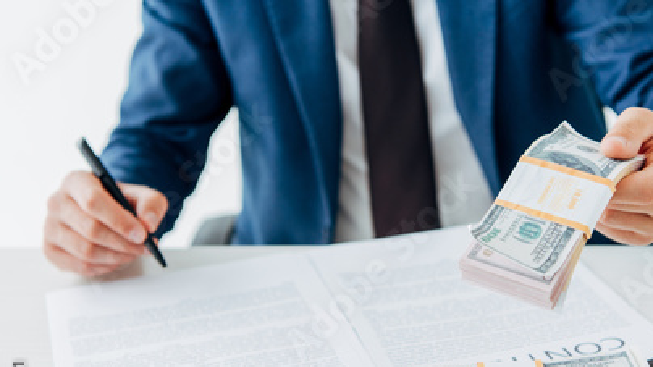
Q: From where this photo was taken, how far away is the contract document seen at <294, 345>? A rough figure will do.
A: 82 cm
Q: Is the black pen seen at <117, 194> nearer than 70 cm to the camera or not?
A: nope
Q: Distance of pixel <81, 298> from the lens? A rough figure will do.
A: 92 cm
Q: Quick one: depth of pixel <285, 168>? A rough figure will do.
A: 114 cm
Q: whether pixel <13, 259> is farther from the viewer than pixel <395, 320>
A: yep
Q: Next, the distance between the contract document seen at <294, 345> and the black pen seen at <117, 194>. A rough figure will do.
A: 21 cm
